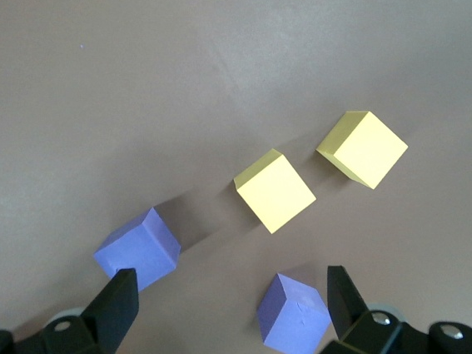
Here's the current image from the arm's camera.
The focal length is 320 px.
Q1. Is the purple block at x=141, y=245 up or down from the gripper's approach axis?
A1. It's down.

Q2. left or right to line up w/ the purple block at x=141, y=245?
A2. My answer: left.

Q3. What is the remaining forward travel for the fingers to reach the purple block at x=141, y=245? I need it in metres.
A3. 0.160 m in the pointing direction.

